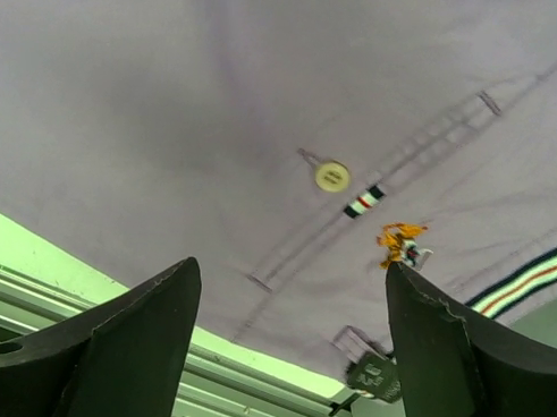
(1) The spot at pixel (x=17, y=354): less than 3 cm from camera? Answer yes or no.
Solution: No.
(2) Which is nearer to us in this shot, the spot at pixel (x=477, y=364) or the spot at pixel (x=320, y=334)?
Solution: The spot at pixel (x=477, y=364).
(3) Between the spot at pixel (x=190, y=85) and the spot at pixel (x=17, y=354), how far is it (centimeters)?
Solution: 12.5 cm.
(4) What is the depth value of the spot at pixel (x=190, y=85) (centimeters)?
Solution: 17.6 cm.
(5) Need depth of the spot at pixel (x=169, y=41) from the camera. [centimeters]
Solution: 16.5 cm.
